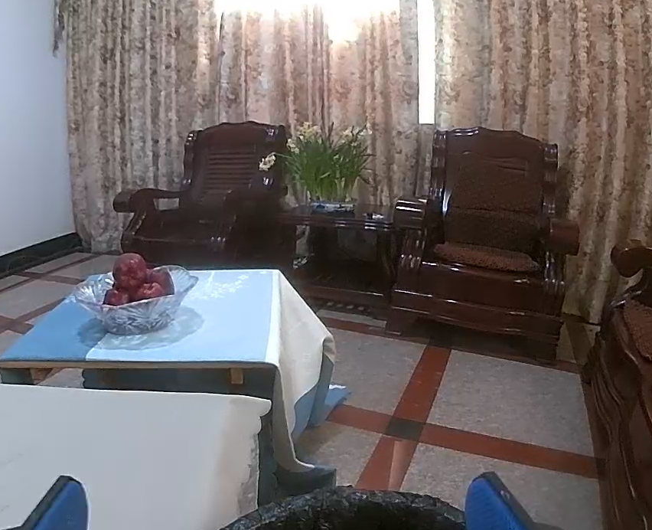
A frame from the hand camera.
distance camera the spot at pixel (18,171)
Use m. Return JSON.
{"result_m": 3.24}

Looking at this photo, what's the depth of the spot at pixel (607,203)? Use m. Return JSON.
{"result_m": 2.33}

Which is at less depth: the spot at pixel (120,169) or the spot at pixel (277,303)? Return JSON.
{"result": "spot at pixel (277,303)"}

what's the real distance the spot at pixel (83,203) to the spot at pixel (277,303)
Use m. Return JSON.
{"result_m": 3.45}

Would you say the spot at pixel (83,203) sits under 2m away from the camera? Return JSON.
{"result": false}

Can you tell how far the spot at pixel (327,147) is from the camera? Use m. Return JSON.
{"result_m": 2.31}

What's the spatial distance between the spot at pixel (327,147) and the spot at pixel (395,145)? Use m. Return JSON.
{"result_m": 0.61}

